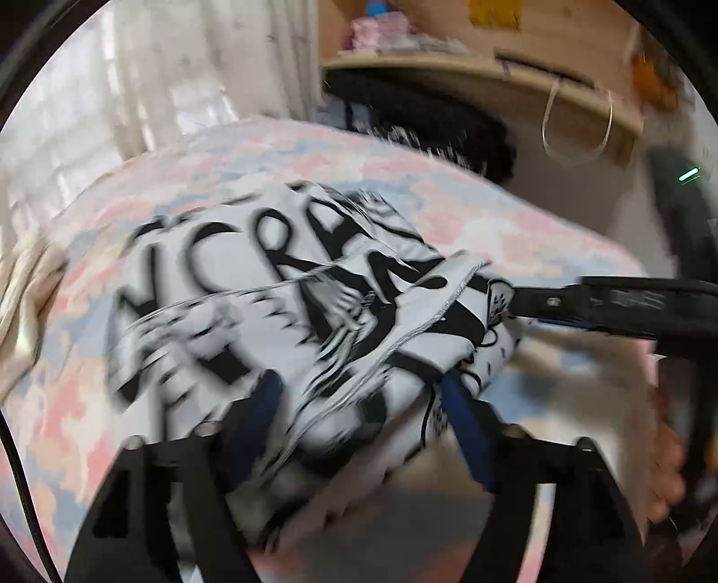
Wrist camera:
As for the spot at (359,514) and the spot at (219,85), the farther away is the spot at (219,85).
The depth of the spot at (240,185) is 40.5 cm.
Out of the spot at (466,485) and the spot at (337,137), the one further from the camera is the spot at (337,137).
A straight line from the spot at (219,85) to the spot at (337,137) would be 79.0 cm long.
As far as I can tell, the spot at (378,527) is 10.8 cm from the camera.
The distance of the spot at (466,485) from the spot at (378,527) is about 5.3 cm.
